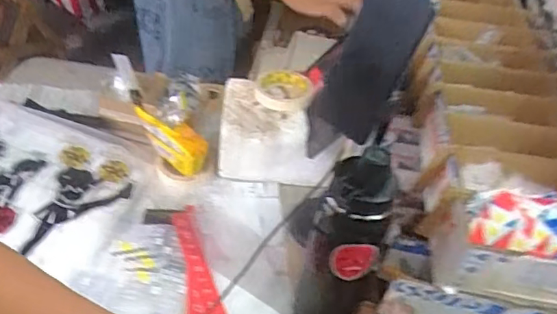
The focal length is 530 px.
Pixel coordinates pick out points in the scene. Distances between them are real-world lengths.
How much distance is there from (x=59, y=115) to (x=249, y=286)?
1.646ft

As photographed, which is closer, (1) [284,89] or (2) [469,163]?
(2) [469,163]

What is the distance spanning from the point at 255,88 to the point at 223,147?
11.5cm

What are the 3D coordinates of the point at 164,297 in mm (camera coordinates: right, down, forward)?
(-153, 190, 690)

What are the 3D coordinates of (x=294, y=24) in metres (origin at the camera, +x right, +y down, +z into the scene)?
(0.034, -0.313, 1.275)

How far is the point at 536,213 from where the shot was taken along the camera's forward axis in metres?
0.560

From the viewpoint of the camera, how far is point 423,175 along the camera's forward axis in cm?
65.0

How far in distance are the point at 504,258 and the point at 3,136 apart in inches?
30.55

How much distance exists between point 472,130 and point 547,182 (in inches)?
4.39

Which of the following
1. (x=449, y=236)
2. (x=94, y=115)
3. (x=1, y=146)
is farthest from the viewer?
(x=94, y=115)

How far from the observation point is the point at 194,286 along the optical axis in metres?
0.708

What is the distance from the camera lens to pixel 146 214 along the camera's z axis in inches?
31.36

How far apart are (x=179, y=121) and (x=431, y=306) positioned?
0.504 metres

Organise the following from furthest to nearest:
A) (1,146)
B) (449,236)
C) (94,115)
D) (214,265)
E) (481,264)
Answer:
(94,115) → (1,146) → (214,265) → (449,236) → (481,264)

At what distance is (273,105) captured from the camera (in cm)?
86.3

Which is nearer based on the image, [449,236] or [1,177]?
[449,236]

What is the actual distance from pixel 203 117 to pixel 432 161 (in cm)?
47.9

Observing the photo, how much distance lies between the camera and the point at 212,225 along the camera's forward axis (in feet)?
2.661

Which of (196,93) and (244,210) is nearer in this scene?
(244,210)

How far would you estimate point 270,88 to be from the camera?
0.906 metres

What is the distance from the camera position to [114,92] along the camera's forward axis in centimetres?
100.2

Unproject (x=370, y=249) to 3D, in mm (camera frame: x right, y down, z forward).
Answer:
(97, 98, 564)

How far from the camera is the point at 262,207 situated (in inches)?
33.41
